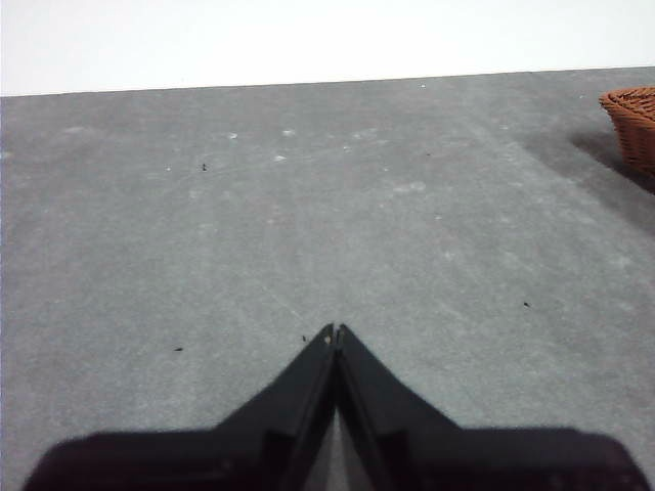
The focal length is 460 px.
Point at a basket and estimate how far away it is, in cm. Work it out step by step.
Location: (630, 106)
Edge pixels: (626, 89), (626, 164)
Size in pixels = 164 − 89 = 75 px
True size ≈ 7.5 cm
Distance from the camera = focal length × true size ÷ size in pixels = 460 × 7.5 ÷ 75 = 46.0 cm
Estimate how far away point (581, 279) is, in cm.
32.3
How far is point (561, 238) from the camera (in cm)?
36.5
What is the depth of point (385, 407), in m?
0.085
